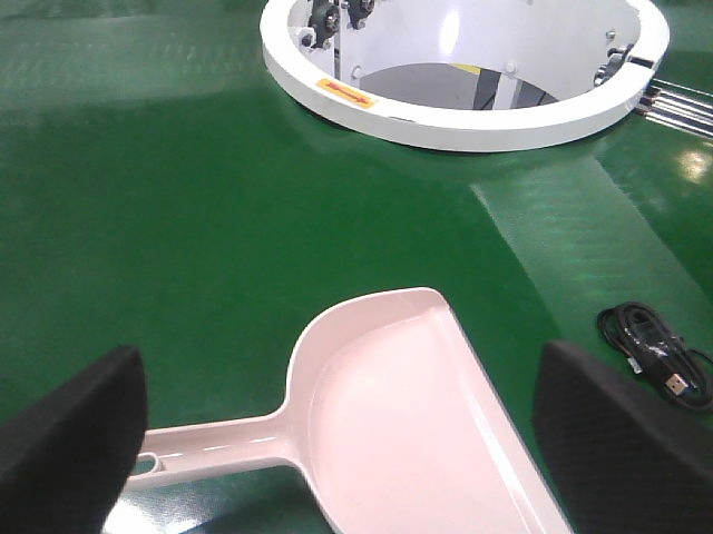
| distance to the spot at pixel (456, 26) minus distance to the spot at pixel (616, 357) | 0.652 m. |
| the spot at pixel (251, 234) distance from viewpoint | 0.553 m. |
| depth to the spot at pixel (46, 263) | 0.520 m. |
